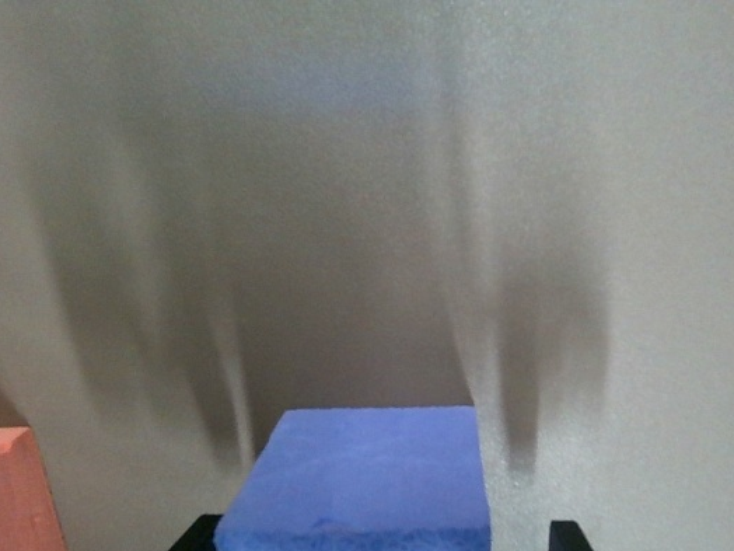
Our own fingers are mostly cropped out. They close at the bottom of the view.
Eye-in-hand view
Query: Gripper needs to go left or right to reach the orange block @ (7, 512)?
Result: left
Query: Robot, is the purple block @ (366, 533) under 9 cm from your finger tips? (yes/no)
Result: yes
